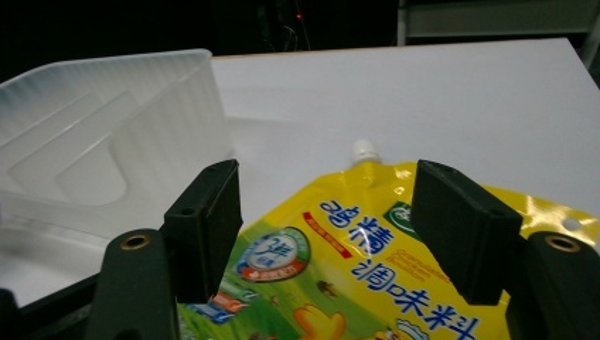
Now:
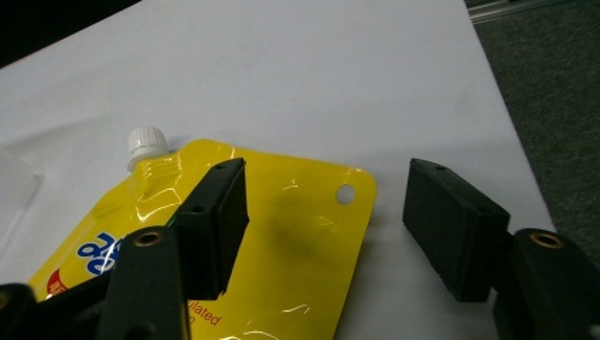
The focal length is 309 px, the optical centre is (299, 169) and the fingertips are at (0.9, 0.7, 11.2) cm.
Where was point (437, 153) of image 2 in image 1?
out of view
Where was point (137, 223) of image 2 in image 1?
[365, 202]
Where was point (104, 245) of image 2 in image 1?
[335, 208]
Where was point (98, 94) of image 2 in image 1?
[281, 105]
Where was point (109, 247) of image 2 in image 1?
[340, 211]
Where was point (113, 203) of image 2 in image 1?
[334, 184]
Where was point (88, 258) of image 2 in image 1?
[327, 213]
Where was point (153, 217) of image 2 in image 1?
[380, 202]
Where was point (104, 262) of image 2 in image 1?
[339, 220]
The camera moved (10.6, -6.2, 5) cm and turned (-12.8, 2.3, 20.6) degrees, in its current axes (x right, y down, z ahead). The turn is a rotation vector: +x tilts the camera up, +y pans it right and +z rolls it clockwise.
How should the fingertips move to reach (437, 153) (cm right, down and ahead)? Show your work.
Match in image 1: out of view, so can't triangulate
Estimated depth ≈ 11.8 cm
Right of the camera = (x - centre x) × depth / focal length = (437 - 299) × 11.8 / 309 = 5.3 cm
Down from the camera = (y - centre y) × depth / focal length = (153 - 169) × 11.8 / 309 = -0.6 cm
Offset = (right, down, depth) - fingertips = (5.3, -0.6, 11.8) - (0.9, 0.7, 11.2) = (4.4, -1.3, 0.6) cm
Is that point where the fingertips would close? maybe
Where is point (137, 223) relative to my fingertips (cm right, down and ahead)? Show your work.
Match in image 1: (365, 202)
Lens distortion: small
Without the rotation = (365, 202) rotated by (12.8, -2.3, -20.6) degrees = (348, 111)
Parallax in x = 348 - 137 = 211 px
Pixels from centre = 348 - 299 = 49 px
Depth = (focal length × move right - pixels from centre × move ahead) / parallax = (309 × 10.6 - 49 × 5) / 211 = (3275.4 - 245) / 211 = 3030.4 / 211 = 14.4 cm
Right of the camera = (x - centre x) × depth / focal length = (137 - 299) × 14.4 / 309 = -7.5 cm
Down from the camera = (y - centre y) × depth / focal length = (223 - 169) × 14.4 / 309 = 2.5 cm
Offset = (right, down, depth) - fingertips = (-7.5, 2.5, 14.4) - (0.9, 0.7, 11.2) = (-8.4, 1.8, 3.2) cm
Is that point where the fingertips would close? no
